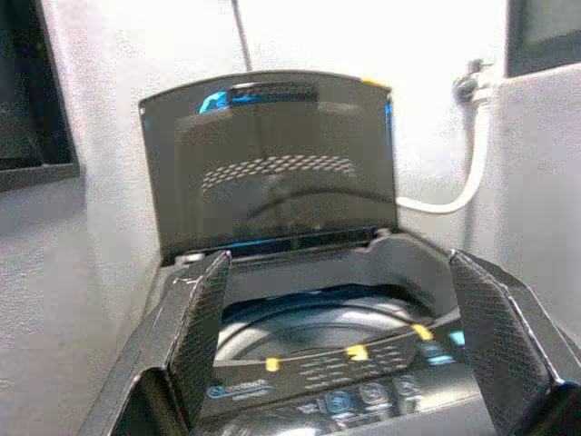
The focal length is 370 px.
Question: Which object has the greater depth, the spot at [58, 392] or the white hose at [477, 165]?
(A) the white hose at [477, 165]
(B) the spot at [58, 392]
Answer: (A) the white hose at [477, 165]

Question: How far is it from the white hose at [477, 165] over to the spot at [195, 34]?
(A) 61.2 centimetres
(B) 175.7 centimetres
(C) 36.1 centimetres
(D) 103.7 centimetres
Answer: (A) 61.2 centimetres

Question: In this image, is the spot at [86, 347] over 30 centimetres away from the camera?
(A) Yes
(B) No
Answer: (A) Yes

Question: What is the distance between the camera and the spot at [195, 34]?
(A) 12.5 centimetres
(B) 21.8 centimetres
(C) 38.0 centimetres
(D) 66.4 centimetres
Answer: (D) 66.4 centimetres

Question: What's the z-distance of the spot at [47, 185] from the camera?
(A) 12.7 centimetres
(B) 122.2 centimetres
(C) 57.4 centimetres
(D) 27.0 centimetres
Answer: (C) 57.4 centimetres

